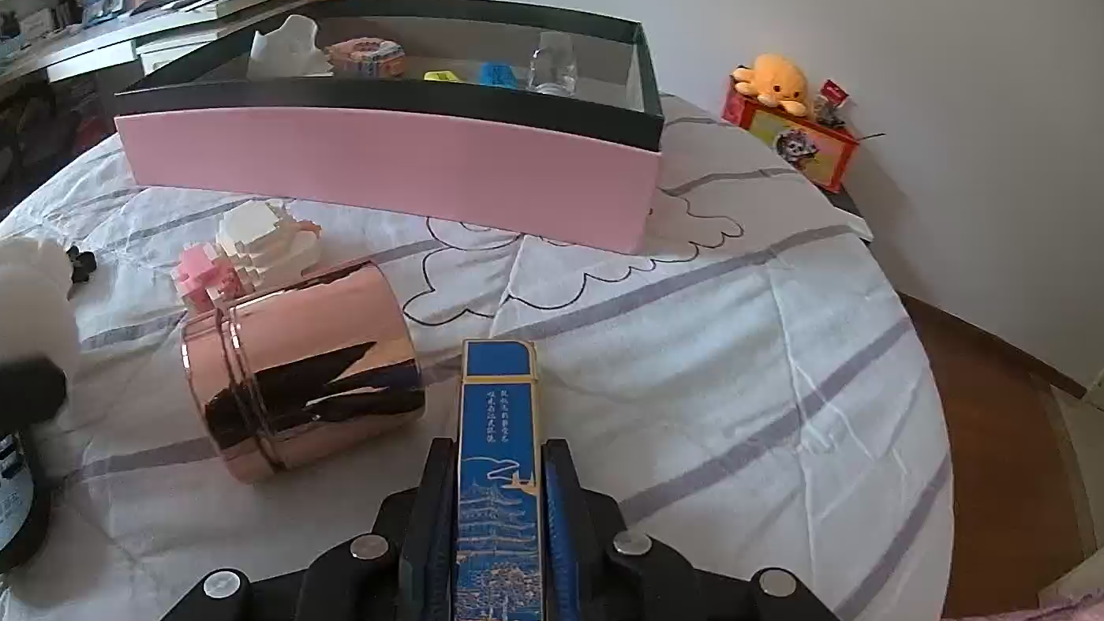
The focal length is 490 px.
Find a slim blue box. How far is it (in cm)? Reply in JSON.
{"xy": [498, 577], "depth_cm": 8.5}
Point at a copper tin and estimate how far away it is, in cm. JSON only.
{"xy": [301, 371], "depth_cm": 9.8}
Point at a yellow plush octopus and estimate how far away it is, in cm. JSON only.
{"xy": [774, 79], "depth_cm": 84.6}
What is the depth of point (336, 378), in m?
0.10
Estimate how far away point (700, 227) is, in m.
0.20
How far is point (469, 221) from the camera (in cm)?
19.3
